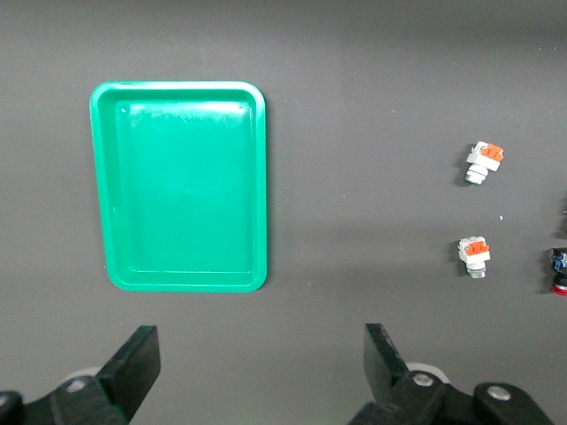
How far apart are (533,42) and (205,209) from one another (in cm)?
56.4

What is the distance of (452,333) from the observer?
618mm

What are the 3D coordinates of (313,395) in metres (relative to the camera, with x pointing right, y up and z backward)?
(0.056, -0.342, -0.650)

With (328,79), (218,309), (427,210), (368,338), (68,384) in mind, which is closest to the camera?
(68,384)

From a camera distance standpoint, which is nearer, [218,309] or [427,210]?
[427,210]

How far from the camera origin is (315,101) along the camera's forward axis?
0.544m

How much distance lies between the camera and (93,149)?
53.7 centimetres

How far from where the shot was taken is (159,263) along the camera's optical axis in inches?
23.67

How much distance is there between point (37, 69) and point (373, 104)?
524mm

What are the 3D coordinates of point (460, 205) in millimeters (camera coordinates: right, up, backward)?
(290, 12, -573)

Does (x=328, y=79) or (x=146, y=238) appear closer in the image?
(x=328, y=79)

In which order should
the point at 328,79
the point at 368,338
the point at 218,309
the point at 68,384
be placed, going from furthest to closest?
the point at 218,309, the point at 328,79, the point at 368,338, the point at 68,384

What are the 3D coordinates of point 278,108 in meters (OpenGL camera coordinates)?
(-0.008, 0.162, -0.548)

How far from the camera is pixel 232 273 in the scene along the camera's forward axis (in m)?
0.600

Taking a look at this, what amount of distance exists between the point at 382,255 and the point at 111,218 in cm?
44.8

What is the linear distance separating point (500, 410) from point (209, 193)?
0.524 meters

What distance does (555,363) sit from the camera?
0.625 metres

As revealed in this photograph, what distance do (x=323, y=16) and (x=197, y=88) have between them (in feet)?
0.706

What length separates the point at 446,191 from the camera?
569mm

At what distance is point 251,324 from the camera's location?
623 mm

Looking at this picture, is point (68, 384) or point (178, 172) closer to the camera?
point (68, 384)

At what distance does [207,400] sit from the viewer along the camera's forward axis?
0.657m

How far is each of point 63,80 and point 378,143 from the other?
0.504 m
